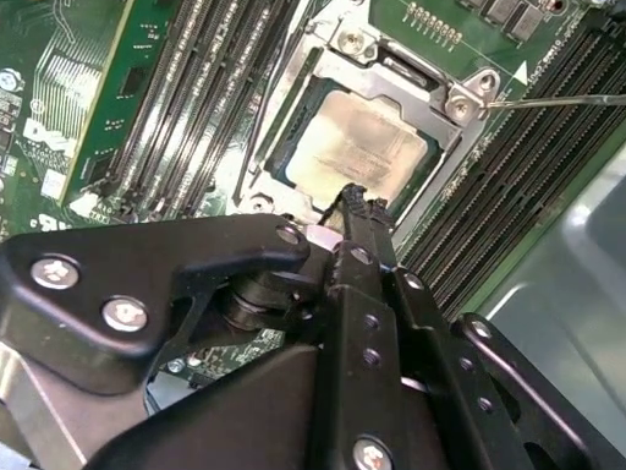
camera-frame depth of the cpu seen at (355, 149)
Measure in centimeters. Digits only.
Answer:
18.0
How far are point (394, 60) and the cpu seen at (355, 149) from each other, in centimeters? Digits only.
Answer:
3.3
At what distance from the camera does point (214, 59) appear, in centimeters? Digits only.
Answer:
16.9
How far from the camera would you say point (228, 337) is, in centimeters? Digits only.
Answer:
10.6
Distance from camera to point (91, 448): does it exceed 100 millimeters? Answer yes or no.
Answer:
No
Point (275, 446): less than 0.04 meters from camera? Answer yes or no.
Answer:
No
